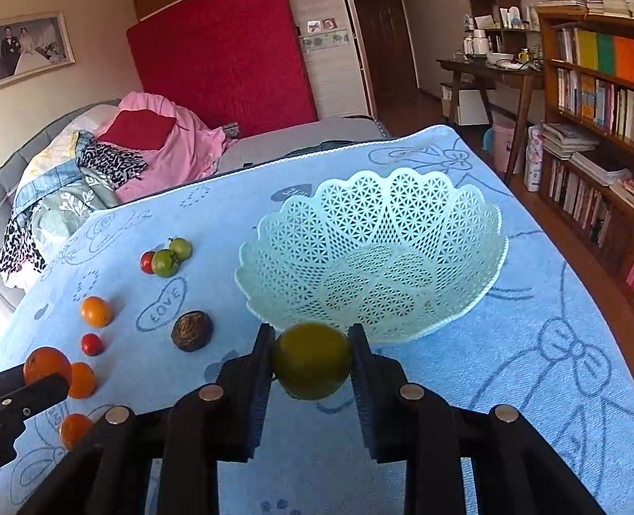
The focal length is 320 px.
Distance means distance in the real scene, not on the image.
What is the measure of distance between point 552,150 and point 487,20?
135.3cm

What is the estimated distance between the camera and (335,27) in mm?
2647

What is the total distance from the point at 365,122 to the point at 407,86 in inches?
141.45

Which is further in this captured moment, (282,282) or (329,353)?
(282,282)

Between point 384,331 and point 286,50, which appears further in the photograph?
point 286,50

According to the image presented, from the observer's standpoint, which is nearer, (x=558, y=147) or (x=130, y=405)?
(x=130, y=405)

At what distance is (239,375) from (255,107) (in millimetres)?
3183

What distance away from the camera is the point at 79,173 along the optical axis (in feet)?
3.354

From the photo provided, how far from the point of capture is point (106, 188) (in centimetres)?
103.8

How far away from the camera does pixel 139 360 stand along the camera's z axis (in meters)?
0.261

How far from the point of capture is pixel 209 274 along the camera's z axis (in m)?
0.343

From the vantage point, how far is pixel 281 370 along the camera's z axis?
10.4 centimetres

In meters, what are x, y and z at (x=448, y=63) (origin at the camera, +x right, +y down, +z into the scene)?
(1.026, -1.496, 1.939)

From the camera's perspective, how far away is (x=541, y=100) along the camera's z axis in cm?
132.3

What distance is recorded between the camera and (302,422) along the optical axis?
191 mm

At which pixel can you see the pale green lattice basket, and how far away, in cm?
[466,248], 24.4 cm

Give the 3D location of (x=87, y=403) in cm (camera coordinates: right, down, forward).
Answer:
(-22.6, 14.6, 22.4)

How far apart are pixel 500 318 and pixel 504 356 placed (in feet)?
0.119

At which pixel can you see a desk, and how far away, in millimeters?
(491,74), 1356 millimeters

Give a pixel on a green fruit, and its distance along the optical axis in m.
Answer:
(312, 361), 0.102 m
